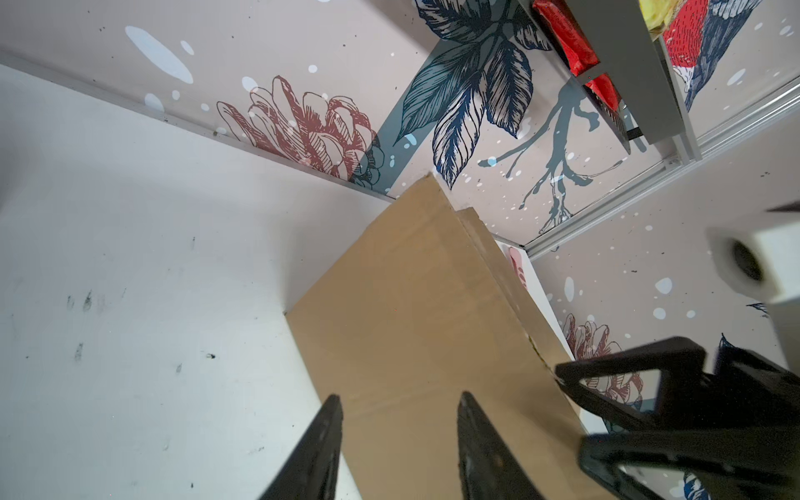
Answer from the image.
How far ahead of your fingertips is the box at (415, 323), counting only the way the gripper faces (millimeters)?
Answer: The along-axis distance from the fingertips to the box at (415, 323) works out to 95 millimeters.
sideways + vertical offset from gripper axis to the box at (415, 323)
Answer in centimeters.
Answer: The alignment correction needed for the box at (415, 323) in the tool frame is 1.4 centimeters right and 5.0 centimeters down.
